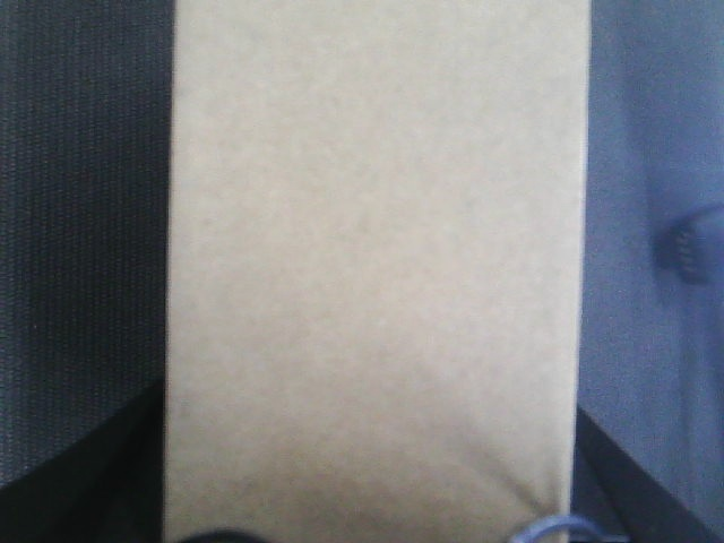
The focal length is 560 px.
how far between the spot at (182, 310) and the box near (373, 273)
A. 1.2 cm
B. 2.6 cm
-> B
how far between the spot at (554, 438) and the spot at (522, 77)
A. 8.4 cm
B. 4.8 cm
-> B
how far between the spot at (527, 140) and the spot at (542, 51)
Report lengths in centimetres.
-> 1.2 cm
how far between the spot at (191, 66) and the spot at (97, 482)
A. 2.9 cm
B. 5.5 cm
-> B
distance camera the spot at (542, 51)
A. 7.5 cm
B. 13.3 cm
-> A
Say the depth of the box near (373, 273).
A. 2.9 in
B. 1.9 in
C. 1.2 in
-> A
